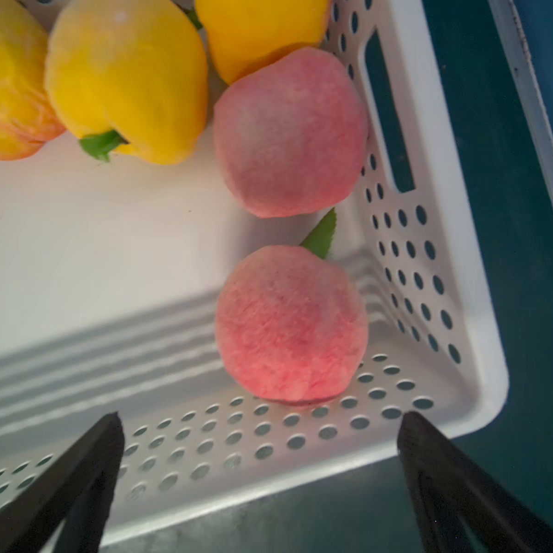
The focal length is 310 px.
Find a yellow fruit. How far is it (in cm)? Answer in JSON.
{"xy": [125, 77], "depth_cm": 13.4}
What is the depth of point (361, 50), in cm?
14.6
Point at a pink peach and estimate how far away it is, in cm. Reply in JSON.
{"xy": [291, 312], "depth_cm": 13.6}
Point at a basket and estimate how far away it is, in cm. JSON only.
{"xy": [42, 323], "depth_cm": 19.9}
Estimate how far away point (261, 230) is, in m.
0.200
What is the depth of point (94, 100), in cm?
14.1
